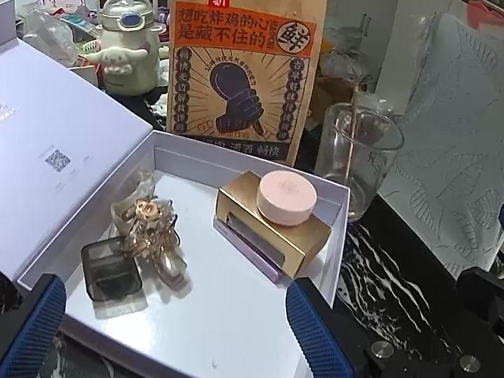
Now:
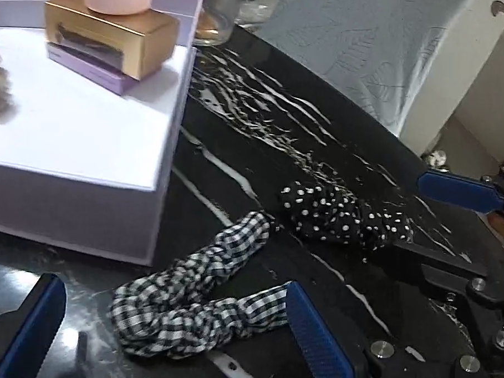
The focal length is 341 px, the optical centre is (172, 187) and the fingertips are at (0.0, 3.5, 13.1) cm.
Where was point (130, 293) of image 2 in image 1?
out of view
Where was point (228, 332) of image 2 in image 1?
out of view
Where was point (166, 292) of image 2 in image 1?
out of view
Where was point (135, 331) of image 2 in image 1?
out of view
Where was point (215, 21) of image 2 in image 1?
[355, 196]
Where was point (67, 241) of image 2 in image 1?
out of view
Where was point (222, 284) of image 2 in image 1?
out of view
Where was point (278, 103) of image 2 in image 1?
[393, 290]
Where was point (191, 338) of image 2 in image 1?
out of view
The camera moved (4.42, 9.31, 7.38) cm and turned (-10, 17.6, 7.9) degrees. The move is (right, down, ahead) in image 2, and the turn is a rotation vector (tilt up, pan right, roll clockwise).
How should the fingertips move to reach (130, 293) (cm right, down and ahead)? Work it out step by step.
In image 1: out of view, so can't triangulate
Estimated depth ≈ 13.2 cm
Right of the camera ≈ -1.7 cm
Down from the camera ≈ 4.3 cm
Offset = (right, down, depth) - fingertips = (-1.7, 4.3, 13.2) - (0.0, 3.5, 13.1) = (-1.7, 0.8, 0.1) cm
Between the fingers? yes
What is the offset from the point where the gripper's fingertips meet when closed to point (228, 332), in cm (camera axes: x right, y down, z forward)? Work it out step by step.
In image 1: out of view, so can't triangulate
Estimated depth ≈ 13.5 cm
Right of the camera ≈ 2.4 cm
Down from the camera ≈ 6.2 cm
Offset = (right, down, depth) - fingertips = (2.4, 6.2, 13.5) - (0.0, 3.5, 13.1) = (2.4, 2.7, 0.4) cm
Between the fingers? no
